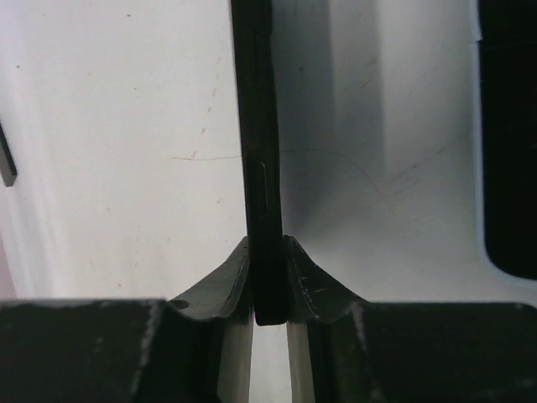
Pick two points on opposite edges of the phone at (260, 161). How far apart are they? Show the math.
Real span ≈ 1.2 cm
Endpoints: (242, 163), (278, 161)
Span in pixels = √((278 - 242)² + (163 - 161)²) = 36 px
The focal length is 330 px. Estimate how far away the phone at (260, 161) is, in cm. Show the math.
Depth = focal length · real span / span in pixels = 330 · 1.2 / 36 = 11.0 cm
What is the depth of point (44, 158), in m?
0.433
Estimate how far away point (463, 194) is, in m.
0.125
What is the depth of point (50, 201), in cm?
45.1
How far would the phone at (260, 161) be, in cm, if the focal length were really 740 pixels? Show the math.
Depth = focal length · real span / span in pixels = 740 · 1.2 / 36 = 24.7 cm
